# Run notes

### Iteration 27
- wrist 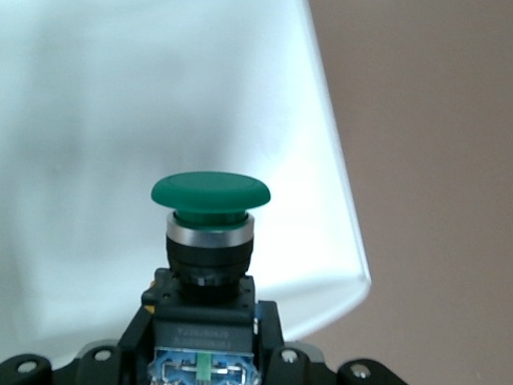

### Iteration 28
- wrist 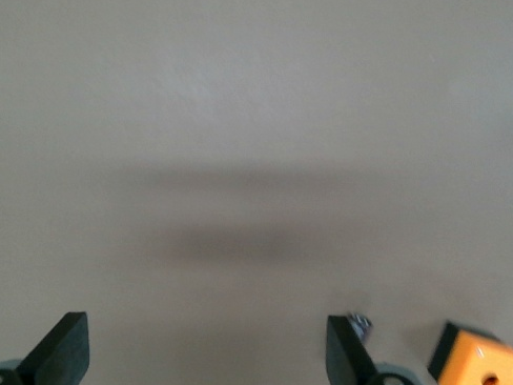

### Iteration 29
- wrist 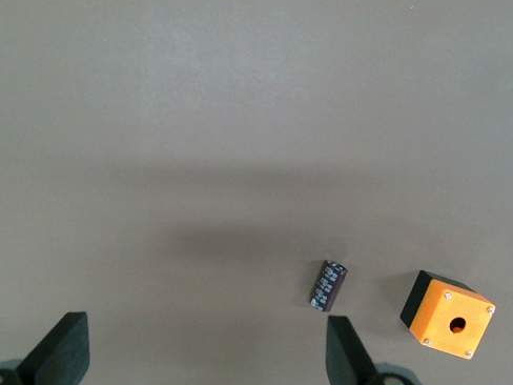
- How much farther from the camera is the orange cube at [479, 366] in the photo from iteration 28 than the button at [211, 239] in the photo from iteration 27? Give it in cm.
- 37.2 cm
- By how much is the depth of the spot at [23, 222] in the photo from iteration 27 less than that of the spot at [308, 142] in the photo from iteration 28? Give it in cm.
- 22.3 cm
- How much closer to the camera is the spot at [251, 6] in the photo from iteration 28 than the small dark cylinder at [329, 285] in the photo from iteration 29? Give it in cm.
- 7.0 cm
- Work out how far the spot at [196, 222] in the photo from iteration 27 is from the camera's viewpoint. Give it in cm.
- 13.0 cm
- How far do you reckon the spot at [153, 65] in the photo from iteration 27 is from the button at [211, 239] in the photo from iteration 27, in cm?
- 19.1 cm
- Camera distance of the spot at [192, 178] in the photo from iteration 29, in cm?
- 51.6 cm
